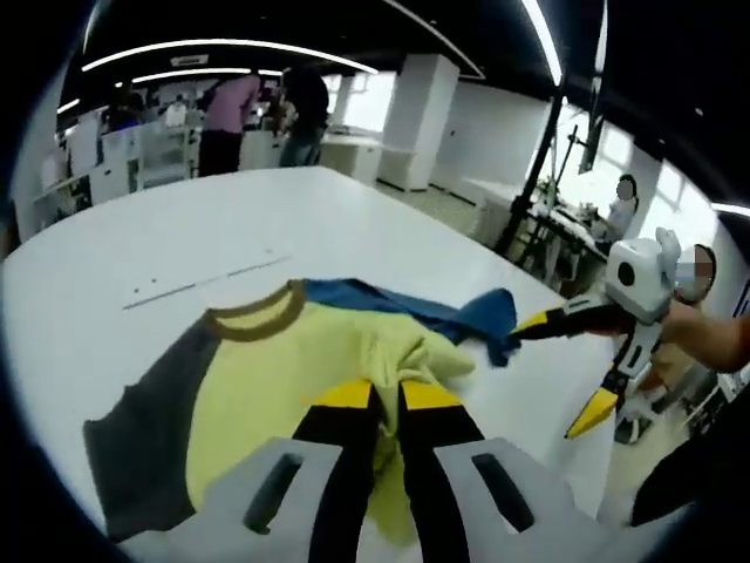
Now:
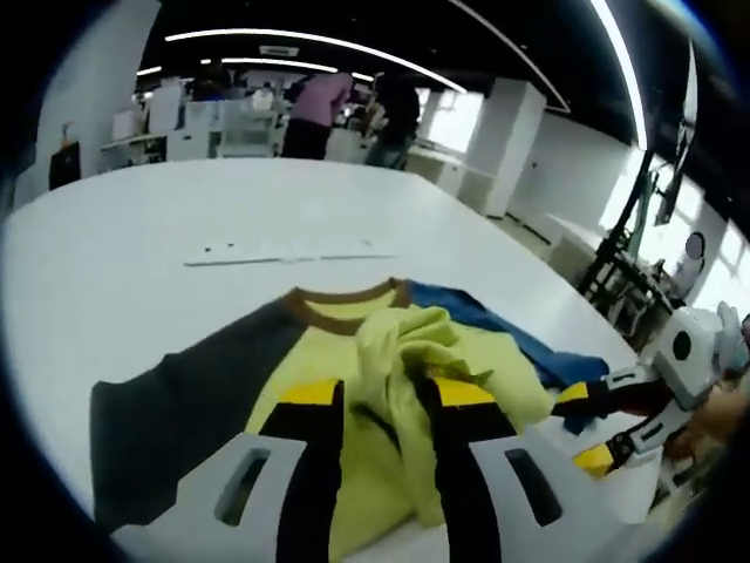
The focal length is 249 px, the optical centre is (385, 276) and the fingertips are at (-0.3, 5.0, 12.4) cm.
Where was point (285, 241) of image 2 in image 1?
[202, 263]
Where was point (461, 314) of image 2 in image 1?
[356, 302]
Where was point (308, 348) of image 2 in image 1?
[223, 359]
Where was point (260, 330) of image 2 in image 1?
[187, 351]
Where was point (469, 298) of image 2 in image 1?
[364, 285]
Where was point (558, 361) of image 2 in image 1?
[468, 319]
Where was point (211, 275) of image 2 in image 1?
[142, 312]
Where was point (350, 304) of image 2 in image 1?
[254, 313]
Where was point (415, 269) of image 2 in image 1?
[319, 265]
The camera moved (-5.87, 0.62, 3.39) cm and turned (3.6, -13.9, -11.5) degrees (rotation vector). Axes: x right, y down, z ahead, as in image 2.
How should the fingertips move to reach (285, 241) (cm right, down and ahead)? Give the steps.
In image 1: (202, 263)
Lens distortion: too large to triangulate
Depth by eye ≈ 32.4 cm
Right of the camera ≈ -13.9 cm
Down from the camera ≈ -4.9 cm
From the fingertips = (right, down, depth) − fingertips = (-13.9, -4.9, 32.4) − (-0.3, 5.0, 12.4) = (-13.6, -9.9, 20.0) cm
Between the fingers? no
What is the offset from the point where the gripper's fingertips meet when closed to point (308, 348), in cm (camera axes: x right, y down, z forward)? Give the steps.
In image 1: (223, 359)
Lens distortion: too large to triangulate
Depth by eye ≈ 19.7 cm
Right of the camera ≈ -6.5 cm
Down from the camera ≈ 6.1 cm
From the fingertips = (right, down, depth) − fingertips = (-6.5, 6.1, 19.7) − (-0.3, 5.0, 12.4) = (-6.2, 1.1, 7.3) cm
Between the fingers? no
